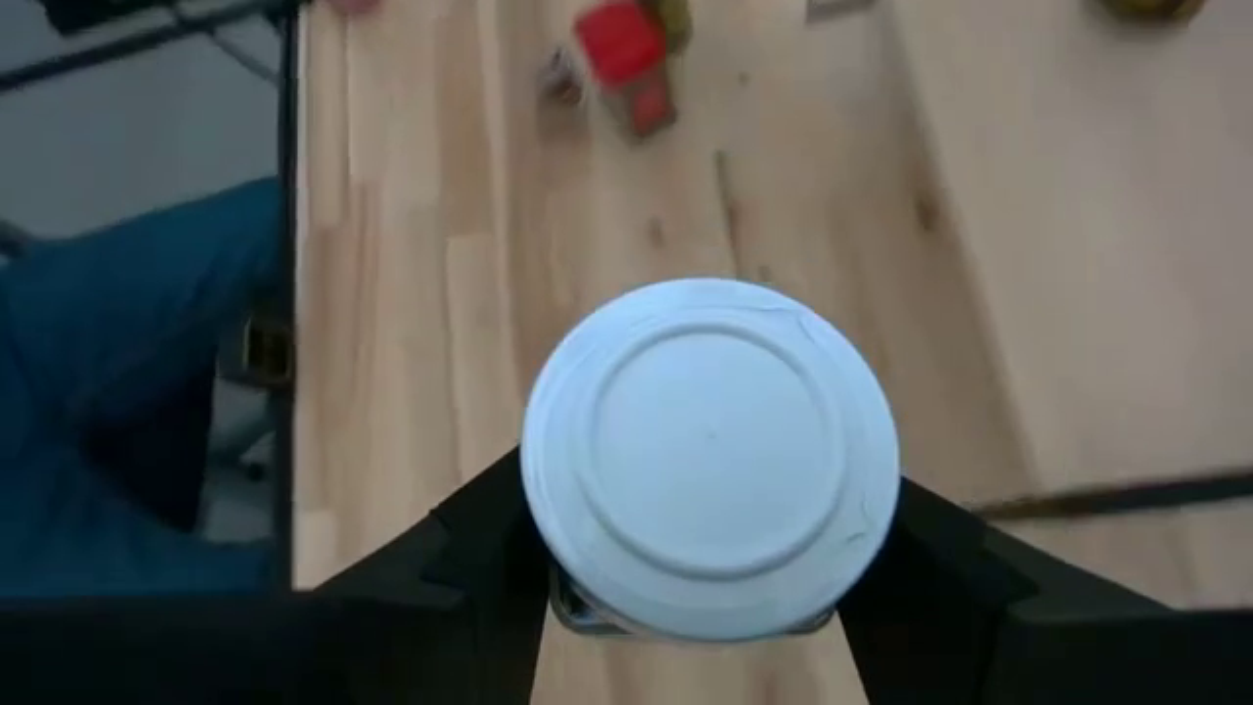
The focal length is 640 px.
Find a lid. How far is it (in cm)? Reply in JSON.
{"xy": [711, 461], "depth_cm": 7.1}
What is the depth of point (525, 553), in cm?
7.7
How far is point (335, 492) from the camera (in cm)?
48.4
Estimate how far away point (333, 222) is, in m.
0.549
